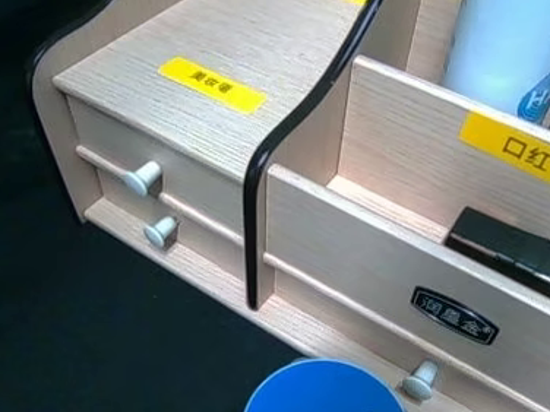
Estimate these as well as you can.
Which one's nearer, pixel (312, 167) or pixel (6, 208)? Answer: pixel (312, 167)
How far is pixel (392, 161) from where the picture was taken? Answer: 24 cm
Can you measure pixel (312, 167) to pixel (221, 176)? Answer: 4 cm
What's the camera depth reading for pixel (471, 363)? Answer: 20 cm
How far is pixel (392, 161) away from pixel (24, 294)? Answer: 18 cm
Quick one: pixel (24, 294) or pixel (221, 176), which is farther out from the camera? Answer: pixel (24, 294)
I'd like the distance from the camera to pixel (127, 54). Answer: 26 cm
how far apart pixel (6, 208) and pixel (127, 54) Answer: 11 cm
